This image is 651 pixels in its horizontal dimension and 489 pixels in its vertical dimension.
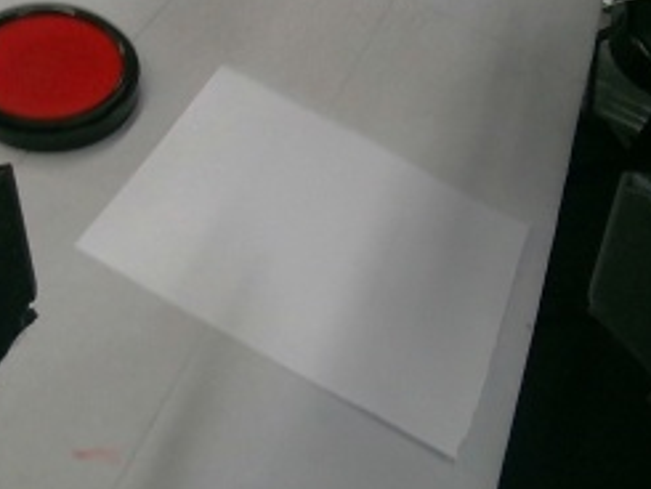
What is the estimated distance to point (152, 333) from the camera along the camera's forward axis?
0.614 ft

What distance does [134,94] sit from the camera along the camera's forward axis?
22.0 centimetres

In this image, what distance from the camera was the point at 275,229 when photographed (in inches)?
8.59

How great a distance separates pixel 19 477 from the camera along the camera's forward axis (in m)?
0.157

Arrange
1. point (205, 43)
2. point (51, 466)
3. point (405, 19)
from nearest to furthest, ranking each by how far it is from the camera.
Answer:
point (51, 466) < point (205, 43) < point (405, 19)

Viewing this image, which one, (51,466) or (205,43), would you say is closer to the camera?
(51,466)

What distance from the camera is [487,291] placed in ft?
0.753

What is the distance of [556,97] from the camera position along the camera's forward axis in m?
0.298

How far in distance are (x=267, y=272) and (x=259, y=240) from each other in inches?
0.53

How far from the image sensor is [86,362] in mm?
177

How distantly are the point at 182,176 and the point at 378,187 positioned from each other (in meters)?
0.080

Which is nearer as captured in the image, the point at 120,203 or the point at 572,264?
the point at 120,203

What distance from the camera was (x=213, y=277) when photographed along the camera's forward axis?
20.2 cm

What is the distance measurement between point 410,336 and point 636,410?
0.088 m

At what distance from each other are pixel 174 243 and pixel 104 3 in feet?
0.419

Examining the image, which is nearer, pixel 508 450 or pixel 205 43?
pixel 508 450

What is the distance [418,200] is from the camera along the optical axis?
24.2 cm

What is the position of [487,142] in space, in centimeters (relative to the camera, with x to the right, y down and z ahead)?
(7.3, -4.7, 26.9)

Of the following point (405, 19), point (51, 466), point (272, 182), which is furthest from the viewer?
point (405, 19)

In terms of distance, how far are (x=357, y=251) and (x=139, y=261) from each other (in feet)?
0.266

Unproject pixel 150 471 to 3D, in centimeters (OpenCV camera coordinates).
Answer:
(-5.2, 6.7, 16.7)

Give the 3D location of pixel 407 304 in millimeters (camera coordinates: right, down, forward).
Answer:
(30, 22, 217)

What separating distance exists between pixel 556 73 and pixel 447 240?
0.132m
